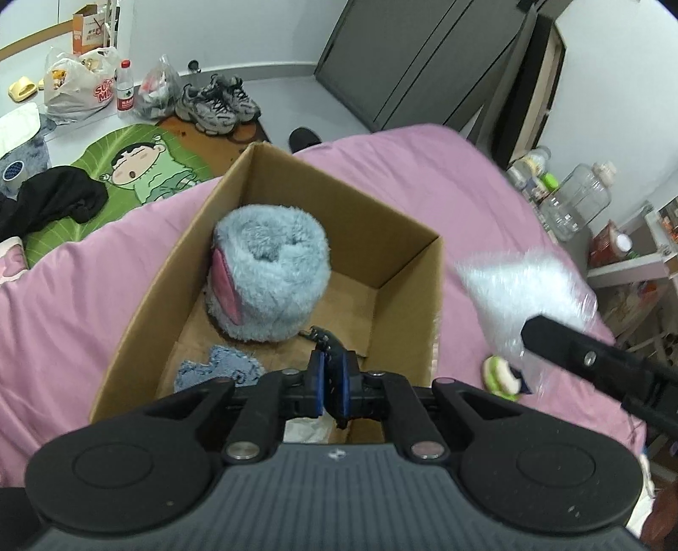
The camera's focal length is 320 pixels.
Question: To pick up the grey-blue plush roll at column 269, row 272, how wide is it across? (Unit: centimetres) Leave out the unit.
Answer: 7.4

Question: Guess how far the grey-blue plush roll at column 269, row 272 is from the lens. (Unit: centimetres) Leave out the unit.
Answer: 17.8

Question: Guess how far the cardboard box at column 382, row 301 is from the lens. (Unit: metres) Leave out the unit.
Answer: 0.266

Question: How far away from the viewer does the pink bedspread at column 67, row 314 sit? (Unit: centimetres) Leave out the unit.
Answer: 17.0

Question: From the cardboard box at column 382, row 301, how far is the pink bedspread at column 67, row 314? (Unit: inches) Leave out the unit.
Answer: 10.1

